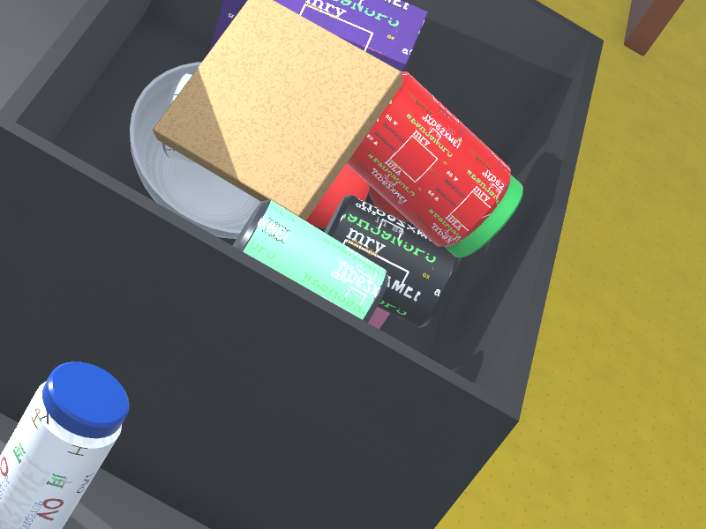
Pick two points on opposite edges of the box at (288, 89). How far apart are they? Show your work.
Physical span ≈ 14.1 cm
Endpoints: (225, 180), (329, 32)
Span in the image = √((329 - 225)² + (180 - 32)²) = 181 px
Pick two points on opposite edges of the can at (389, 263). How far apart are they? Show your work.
Physical span ≈ 11.2 cm
Endpoints: (325, 230), (445, 292)
Span in the image = √((445 - 325)² + (292 - 230)²) = 135 px
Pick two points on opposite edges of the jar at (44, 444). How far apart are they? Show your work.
Physical span ≈ 5.9 cm
Endpoints: (15, 428), (94, 473)
Span in the image = √((94 - 15)² + (473 - 428)²) = 91 px
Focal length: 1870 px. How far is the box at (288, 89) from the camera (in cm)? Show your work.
Depth = focal length · physical span / span in the image = 1870 · 14.1 / 181 = 145.7 cm
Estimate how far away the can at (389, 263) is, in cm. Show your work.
Depth = focal length · physical span / span in the image = 1870 · 11.2 / 135 = 155.1 cm
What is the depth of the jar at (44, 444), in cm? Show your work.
Depth = focal length · physical span / span in the image = 1870 · 5.9 / 91 = 121.2 cm
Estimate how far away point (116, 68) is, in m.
1.727
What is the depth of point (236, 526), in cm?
135.4
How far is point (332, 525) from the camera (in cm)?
133.4
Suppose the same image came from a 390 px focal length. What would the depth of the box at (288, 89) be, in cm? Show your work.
Depth = focal length · physical span / span in the image = 390 · 14.1 / 181 = 30.4 cm
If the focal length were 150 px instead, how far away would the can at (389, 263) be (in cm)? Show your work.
Depth = focal length · physical span / span in the image = 150 · 11.2 / 135 = 12.4 cm
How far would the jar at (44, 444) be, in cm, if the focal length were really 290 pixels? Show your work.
Depth = focal length · physical span / span in the image = 290 · 5.9 / 91 = 18.8 cm
